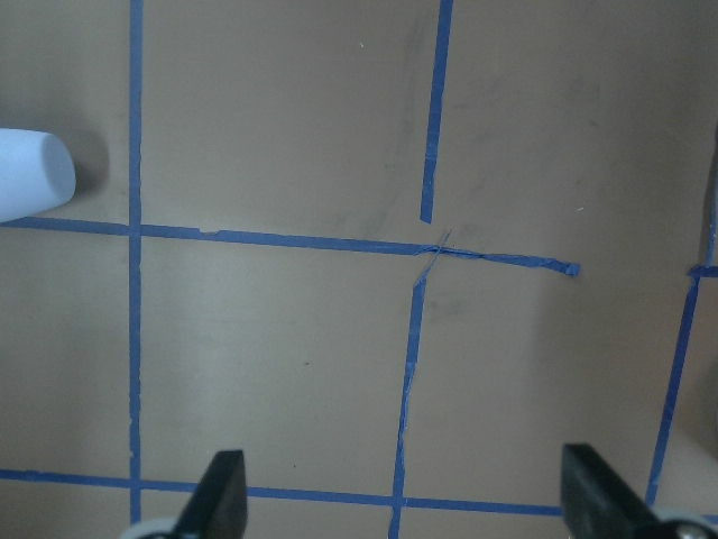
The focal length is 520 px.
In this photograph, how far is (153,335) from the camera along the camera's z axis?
1.498ft

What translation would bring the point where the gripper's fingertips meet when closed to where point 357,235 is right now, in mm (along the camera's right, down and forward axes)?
(-15, -88, 281)

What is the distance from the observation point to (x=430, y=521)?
1.608ft

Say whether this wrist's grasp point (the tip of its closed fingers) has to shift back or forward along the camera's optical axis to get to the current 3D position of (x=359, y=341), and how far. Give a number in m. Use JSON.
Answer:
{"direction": "forward", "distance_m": 0.298}

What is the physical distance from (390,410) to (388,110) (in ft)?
0.854

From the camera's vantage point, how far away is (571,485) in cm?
13.9

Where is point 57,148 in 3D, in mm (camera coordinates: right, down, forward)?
(-232, -94, 398)

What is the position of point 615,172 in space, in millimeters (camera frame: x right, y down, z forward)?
(212, -82, 433)

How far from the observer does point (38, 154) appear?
37.8cm

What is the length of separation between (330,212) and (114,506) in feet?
1.123

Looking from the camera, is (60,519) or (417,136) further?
(60,519)

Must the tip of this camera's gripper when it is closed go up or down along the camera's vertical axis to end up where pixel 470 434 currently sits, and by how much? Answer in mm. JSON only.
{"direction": "down", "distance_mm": 90}

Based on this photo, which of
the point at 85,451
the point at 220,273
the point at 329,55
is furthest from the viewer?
the point at 85,451

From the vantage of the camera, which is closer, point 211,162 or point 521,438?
point 211,162

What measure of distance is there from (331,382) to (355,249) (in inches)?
4.77

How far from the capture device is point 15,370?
1.516 ft

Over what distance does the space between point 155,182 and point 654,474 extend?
51.9 centimetres

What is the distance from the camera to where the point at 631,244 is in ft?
1.457

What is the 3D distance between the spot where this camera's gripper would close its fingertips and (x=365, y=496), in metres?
0.359

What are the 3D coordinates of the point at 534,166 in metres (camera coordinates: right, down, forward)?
(0.144, -0.087, 0.432)

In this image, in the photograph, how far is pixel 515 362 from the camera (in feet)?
1.517

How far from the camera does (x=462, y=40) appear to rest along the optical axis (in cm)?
41.4

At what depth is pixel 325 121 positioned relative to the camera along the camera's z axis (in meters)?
0.425

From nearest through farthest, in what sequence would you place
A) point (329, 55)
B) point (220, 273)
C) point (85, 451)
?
point (329, 55) < point (220, 273) < point (85, 451)

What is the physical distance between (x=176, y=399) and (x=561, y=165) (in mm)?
390
